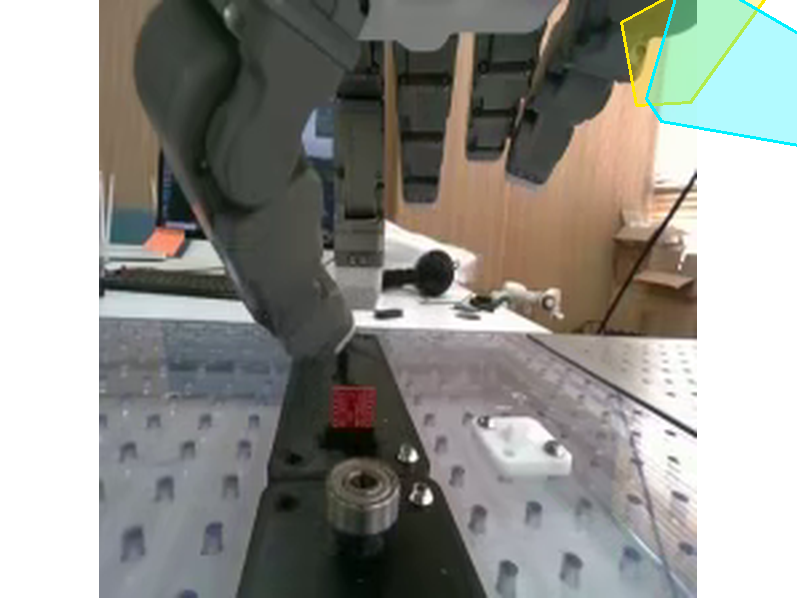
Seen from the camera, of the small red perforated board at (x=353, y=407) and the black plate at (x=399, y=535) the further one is the small red perforated board.
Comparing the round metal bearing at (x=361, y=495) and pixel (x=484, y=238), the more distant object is pixel (x=484, y=238).
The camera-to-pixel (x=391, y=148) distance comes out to 8.9 feet.
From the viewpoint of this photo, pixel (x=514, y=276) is 9.5 feet away.
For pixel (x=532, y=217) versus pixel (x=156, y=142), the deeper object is pixel (x=532, y=217).
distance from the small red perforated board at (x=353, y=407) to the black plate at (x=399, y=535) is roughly 0.2 feet
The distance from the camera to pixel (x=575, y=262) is 9.9 feet.
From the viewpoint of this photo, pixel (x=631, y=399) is 0.9 feet away.
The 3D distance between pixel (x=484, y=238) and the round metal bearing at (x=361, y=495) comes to 9.1 feet.
